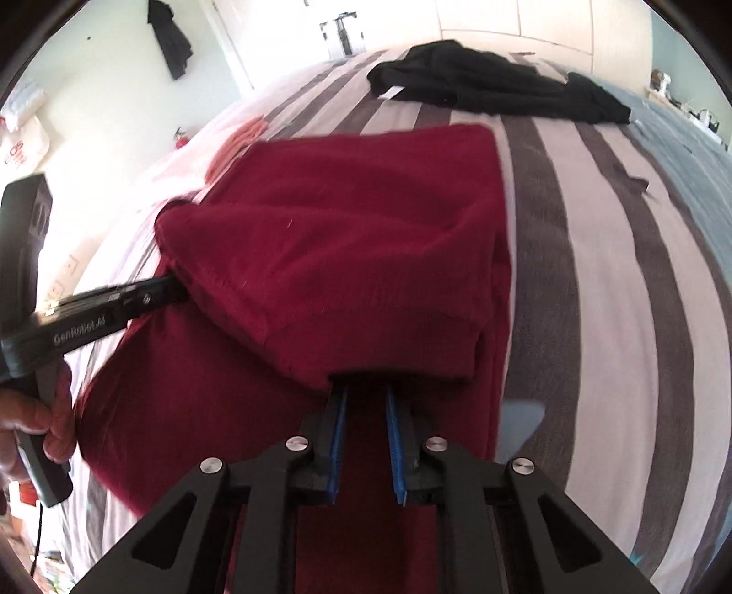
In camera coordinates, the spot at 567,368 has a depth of 11 centimetres.
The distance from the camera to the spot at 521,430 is 11 centimetres.
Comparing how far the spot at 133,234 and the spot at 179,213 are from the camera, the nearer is the spot at 179,213.
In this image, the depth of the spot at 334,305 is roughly 11 centimetres.
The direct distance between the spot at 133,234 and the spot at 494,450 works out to 51 centimetres.
